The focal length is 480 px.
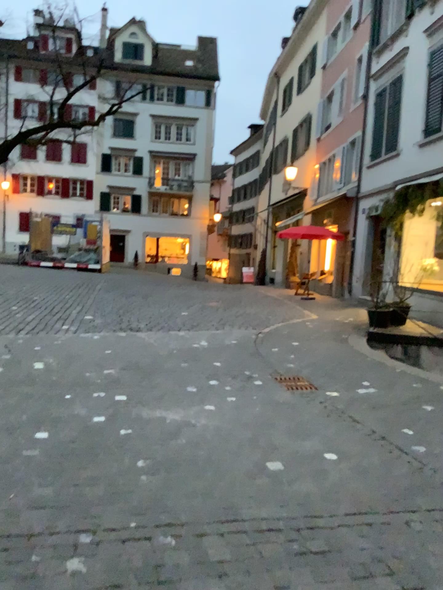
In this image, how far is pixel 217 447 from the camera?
3.43 m

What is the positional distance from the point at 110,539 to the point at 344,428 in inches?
93.5

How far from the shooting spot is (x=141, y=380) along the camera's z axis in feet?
16.3

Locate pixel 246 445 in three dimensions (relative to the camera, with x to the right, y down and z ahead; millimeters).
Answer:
(191, 1138, 3523)

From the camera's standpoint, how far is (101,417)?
3.83 meters

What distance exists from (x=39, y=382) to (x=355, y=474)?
2.95 metres

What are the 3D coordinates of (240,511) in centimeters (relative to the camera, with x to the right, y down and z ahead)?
(10, 118, 256)

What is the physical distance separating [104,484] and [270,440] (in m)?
1.39

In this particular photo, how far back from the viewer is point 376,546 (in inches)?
92.5

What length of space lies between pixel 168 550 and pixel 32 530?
0.64 meters

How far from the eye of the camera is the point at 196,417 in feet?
13.3

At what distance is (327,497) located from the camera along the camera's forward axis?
110 inches

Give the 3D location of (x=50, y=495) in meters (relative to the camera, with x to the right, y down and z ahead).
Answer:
(-0.90, 1.09, 2.56)

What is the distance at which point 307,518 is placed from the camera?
8.37ft

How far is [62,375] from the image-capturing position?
15.8 ft

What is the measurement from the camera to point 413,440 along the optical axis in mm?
3852
